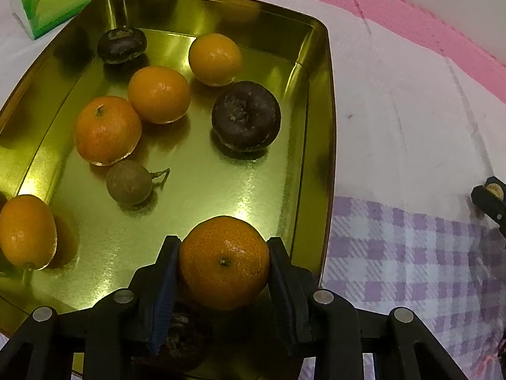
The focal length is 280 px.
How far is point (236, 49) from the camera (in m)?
0.17
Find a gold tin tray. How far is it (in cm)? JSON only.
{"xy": [282, 190], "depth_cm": 16.5}
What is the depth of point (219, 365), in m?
0.12
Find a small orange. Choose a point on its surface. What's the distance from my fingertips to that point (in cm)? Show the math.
Where the fingertips would meet: pixel (221, 243), depth ~ 13.1 cm
Small orange: pixel (224, 253), depth ~ 9.9 cm
Ahead = object depth - fingertip depth = 9.9 - 13.1 = -3.2 cm
Right of the fingertips ~ 0.1 cm
Down from the fingertips ~ -0.5 cm
Straight-line distance = sqrt(ahead**2 + right**2 + down**2) = sqrt((-3.2)**2 + 0.1**2 + (-0.5)**2) = 3.2 cm
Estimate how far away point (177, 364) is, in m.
0.10
